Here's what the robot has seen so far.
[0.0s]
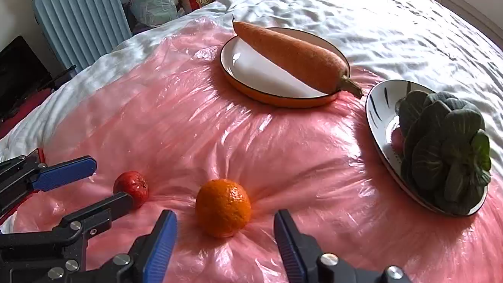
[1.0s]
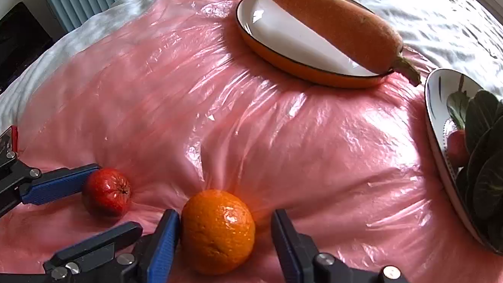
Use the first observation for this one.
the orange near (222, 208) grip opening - 43mm.
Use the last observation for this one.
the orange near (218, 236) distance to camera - 99mm.
